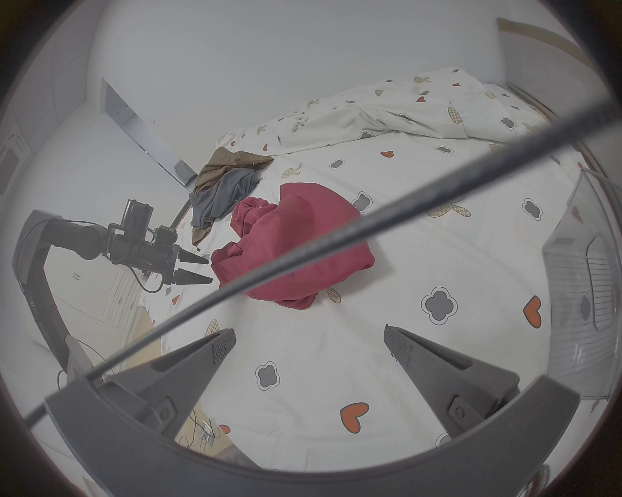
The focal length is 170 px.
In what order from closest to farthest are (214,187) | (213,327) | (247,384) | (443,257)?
(443,257), (247,384), (213,327), (214,187)

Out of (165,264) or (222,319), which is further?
(222,319)

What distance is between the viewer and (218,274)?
304 mm

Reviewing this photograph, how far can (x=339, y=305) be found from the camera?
9.63 inches

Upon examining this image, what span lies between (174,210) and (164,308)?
9.578 ft

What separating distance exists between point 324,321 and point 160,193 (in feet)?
11.592

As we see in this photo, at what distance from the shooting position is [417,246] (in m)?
0.232

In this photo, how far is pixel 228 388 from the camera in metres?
0.242

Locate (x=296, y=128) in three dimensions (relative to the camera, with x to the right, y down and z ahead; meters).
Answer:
(-0.060, -0.500, 0.609)

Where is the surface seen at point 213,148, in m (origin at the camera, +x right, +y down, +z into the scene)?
(-0.989, -1.025, 1.413)

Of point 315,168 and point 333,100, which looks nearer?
point 315,168

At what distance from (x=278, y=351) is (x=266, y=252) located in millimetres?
164

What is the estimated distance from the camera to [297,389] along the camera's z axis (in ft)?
0.657

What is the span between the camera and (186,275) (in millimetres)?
278

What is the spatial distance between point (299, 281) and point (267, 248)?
65 millimetres

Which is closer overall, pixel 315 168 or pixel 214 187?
pixel 315 168

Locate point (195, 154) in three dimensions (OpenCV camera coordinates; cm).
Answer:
(-135.4, -111.0, 157.2)

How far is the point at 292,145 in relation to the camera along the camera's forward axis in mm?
648

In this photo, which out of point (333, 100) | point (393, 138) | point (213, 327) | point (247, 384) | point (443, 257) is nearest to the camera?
point (443, 257)

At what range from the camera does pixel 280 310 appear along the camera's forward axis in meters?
0.286

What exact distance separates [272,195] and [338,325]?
0.429 m

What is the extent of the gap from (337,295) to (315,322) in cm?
5.3

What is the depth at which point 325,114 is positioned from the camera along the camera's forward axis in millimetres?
510
